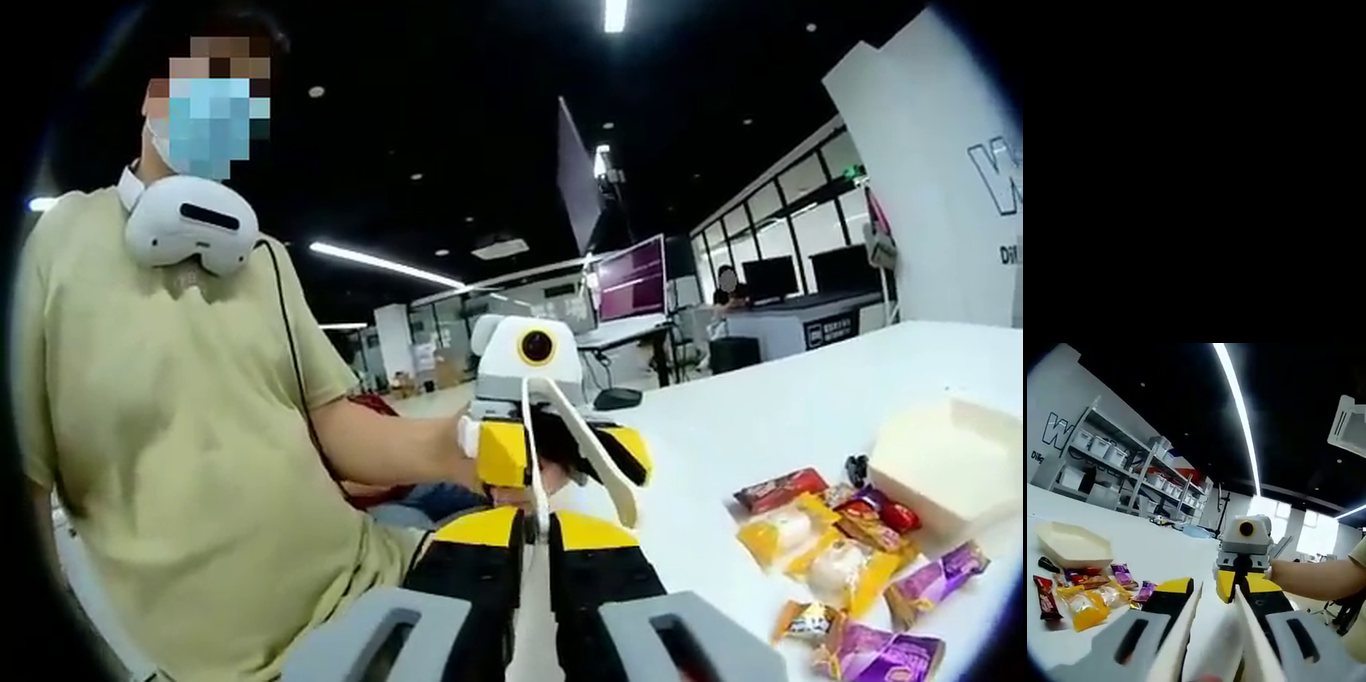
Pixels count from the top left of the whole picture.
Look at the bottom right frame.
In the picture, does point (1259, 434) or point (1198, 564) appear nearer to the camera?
point (1198, 564)

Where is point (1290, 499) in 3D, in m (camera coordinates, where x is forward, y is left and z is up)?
(4.668, -3.401, 0.488)

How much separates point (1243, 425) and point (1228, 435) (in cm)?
84.9

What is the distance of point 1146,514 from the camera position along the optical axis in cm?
235.4

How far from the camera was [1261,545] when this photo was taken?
0.730 ft

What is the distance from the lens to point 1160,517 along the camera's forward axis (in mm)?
1451

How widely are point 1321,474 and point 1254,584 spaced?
4041 millimetres

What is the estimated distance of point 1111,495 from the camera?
1.813 m

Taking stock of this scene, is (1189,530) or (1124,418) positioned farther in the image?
(1124,418)

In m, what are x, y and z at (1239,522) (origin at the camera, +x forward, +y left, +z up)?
(0.237, -0.070, -0.017)

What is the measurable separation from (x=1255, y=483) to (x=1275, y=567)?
192.61 inches

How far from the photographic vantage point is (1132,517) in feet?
4.191

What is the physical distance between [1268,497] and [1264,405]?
4.088 meters

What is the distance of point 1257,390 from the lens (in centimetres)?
150.6

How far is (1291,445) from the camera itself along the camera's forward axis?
235.5 cm

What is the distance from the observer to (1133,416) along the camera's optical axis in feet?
8.336

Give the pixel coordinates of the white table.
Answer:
[1163, 548]

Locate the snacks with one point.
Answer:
(1085,591)

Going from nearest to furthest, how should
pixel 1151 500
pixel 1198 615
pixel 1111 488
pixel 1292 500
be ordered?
1. pixel 1198 615
2. pixel 1111 488
3. pixel 1151 500
4. pixel 1292 500

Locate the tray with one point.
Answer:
(1071,545)
